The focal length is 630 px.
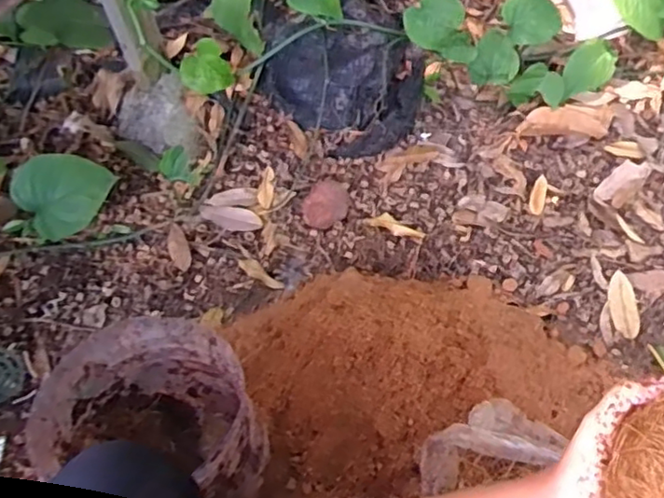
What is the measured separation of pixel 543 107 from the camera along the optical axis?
1211 mm

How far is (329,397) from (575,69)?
0.803m

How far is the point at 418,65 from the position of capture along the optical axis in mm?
1264

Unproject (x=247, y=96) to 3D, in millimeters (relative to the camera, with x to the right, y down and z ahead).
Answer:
(-160, -291, 1216)

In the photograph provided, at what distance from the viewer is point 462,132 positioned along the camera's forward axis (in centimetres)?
122.8

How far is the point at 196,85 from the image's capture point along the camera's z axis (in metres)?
1.092

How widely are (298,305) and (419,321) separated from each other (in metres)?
0.214

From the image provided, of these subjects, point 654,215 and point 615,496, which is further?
point 654,215

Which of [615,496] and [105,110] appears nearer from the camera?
[615,496]

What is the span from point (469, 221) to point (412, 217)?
10.6 centimetres

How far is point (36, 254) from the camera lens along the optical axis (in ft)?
3.560

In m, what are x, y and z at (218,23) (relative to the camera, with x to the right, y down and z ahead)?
(-0.216, -0.431, 1.221)

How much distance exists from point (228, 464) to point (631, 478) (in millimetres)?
492

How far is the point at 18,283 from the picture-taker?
1.069 metres

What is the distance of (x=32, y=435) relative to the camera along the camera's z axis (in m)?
0.736

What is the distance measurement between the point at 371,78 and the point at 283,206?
287 millimetres

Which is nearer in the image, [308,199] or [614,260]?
[614,260]

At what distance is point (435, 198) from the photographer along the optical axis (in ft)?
3.906

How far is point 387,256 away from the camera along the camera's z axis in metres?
1.133

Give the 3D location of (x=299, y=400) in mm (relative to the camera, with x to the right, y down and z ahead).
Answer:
(-46, 217, 911)

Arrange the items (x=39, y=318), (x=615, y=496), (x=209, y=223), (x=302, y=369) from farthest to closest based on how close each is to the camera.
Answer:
(x=209, y=223) → (x=39, y=318) → (x=302, y=369) → (x=615, y=496)

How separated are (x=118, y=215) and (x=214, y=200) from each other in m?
0.171

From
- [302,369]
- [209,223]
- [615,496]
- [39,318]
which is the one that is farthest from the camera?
[209,223]
